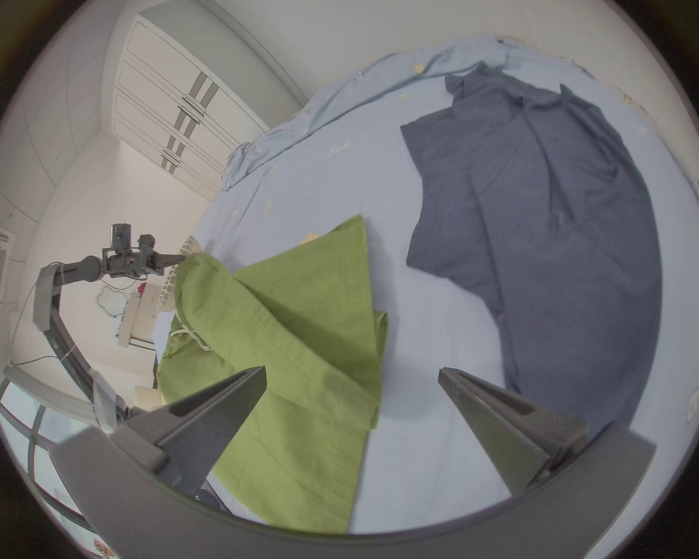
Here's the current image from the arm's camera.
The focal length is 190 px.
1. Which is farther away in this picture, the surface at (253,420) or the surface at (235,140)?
the surface at (235,140)
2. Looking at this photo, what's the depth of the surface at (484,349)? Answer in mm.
106 mm
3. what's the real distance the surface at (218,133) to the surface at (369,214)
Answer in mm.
1672 mm
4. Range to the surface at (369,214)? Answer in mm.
216 mm
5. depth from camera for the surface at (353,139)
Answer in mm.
334 mm
